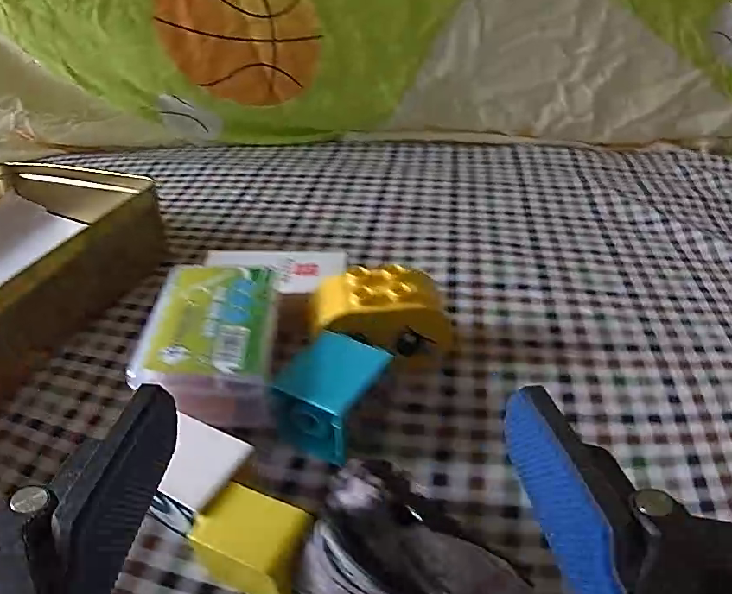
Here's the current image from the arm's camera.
[request] Taking the spot at (277, 533) as the reference, how far behind it is the spot at (434, 115) in depth in centimeters? Answer in JSON.
[reply] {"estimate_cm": 32}
[request] Depth reading at the spot at (368, 476) in centimeters? Answer in JSON.
[reply] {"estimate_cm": 16}
[request] How far from the spot at (387, 61) is the spot at (434, 115) in centimeters? Answer in JSON.
[reply] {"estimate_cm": 7}
[request] I'd like the distance from the camera to the spot at (387, 61). (Unit: centimeters) Answer in JSON.
[reply] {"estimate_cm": 43}
[request] Length of the straight line joining the spot at (277, 533) and the spot at (368, 476) in centimeters? Answer in JSON.
[reply] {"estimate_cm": 3}
[request] Estimate the camera's range to the spot at (665, 357). (Unit: centimeters) Answer in JSON.
[reply] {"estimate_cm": 24}
[request] distance from the spot at (665, 357) to the spot at (355, 261) in centimeters? Answer in JSON.
[reply] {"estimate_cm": 19}
[request] please estimate depth for the spot at (58, 249)
(Unit: centimeters) Answer in JSON.
[reply] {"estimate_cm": 24}
